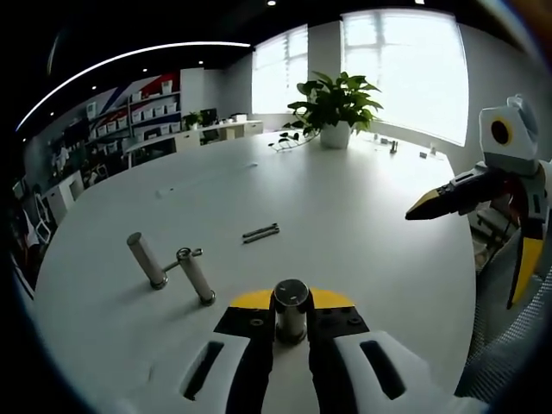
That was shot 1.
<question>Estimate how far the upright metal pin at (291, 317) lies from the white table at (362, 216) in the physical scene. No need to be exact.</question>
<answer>~0.2 m</answer>
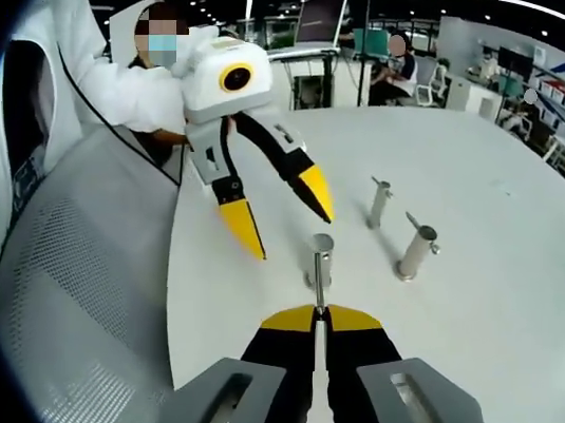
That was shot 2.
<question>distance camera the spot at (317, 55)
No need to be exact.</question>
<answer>~0.6 m</answer>
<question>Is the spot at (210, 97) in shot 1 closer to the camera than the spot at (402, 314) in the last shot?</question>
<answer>No</answer>
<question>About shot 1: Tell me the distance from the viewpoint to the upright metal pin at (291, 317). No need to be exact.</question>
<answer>~0.1 m</answer>
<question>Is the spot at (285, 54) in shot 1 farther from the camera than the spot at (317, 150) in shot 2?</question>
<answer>Yes</answer>
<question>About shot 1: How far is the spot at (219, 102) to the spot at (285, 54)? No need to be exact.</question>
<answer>~2.9 m</answer>
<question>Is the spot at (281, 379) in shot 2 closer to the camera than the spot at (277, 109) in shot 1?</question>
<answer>Yes</answer>
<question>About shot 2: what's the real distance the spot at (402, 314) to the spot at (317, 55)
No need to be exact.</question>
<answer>~0.7 m</answer>
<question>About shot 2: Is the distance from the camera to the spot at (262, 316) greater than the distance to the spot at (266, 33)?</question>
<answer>No</answer>
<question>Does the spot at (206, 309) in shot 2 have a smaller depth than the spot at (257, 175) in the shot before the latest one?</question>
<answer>Yes</answer>
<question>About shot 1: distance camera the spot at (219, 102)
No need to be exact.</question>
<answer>~4.6 m</answer>
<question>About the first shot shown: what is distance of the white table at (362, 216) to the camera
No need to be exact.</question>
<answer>~0.3 m</answer>
